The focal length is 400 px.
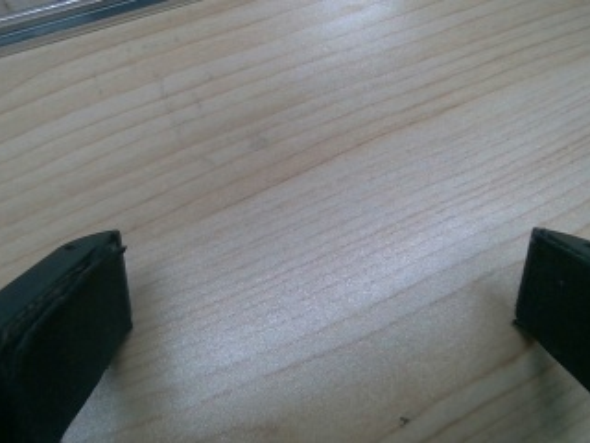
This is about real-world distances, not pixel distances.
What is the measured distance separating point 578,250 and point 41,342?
0.294ft

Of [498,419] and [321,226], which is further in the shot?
[321,226]

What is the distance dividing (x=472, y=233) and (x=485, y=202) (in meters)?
0.011

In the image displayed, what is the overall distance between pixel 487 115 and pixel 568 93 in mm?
30

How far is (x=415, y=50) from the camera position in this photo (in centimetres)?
13.9

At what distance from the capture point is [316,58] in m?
0.136

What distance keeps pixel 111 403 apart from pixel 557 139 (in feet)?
0.465

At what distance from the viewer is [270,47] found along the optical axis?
0.138 metres

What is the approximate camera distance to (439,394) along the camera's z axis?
0.091m

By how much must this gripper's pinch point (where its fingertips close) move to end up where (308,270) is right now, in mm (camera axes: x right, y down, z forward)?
(-2, 5, -11)

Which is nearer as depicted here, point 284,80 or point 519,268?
point 519,268

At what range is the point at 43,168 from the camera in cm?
11.5

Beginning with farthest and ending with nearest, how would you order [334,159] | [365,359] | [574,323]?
1. [334,159]
2. [365,359]
3. [574,323]

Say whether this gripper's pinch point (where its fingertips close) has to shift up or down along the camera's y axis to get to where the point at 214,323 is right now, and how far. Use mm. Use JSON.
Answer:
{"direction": "down", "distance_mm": 17}

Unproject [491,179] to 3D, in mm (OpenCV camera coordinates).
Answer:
(56, -12, 116)

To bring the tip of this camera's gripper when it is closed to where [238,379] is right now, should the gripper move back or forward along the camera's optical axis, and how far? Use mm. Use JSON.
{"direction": "back", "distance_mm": 23}

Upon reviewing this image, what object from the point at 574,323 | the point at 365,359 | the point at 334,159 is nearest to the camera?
the point at 574,323

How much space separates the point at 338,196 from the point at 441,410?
58 millimetres

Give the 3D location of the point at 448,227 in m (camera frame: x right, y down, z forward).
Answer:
(0.041, 0.002, 0.109)

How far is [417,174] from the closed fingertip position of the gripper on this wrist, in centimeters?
3.7

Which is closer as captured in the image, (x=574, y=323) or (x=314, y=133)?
(x=574, y=323)

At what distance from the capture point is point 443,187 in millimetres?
115

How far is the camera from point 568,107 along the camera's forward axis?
0.421ft

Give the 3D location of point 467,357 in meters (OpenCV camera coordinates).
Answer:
(0.040, 0.032, 0.094)

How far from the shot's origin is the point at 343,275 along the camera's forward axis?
10.3cm

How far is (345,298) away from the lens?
0.328ft

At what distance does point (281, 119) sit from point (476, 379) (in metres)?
0.088
